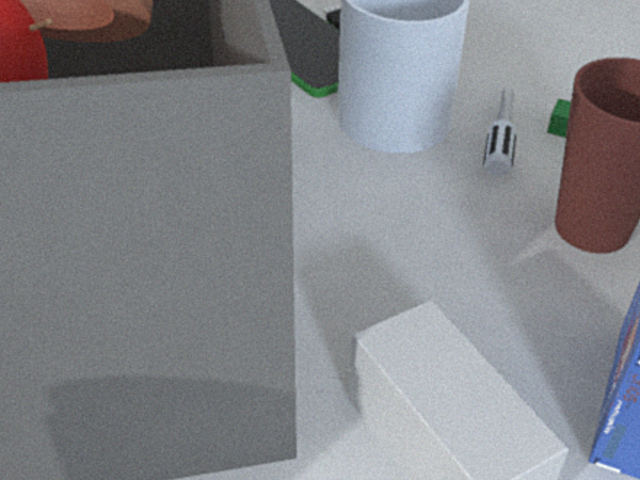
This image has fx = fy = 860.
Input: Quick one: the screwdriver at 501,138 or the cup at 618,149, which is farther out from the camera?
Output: the screwdriver
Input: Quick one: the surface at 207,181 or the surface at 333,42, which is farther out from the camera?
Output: the surface at 333,42
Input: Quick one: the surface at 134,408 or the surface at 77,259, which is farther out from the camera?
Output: the surface at 134,408
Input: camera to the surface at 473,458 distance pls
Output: 363 millimeters
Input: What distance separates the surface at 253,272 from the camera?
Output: 334 millimeters
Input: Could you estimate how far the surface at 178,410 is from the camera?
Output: 382 millimeters
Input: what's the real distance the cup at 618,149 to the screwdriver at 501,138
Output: 128 millimeters
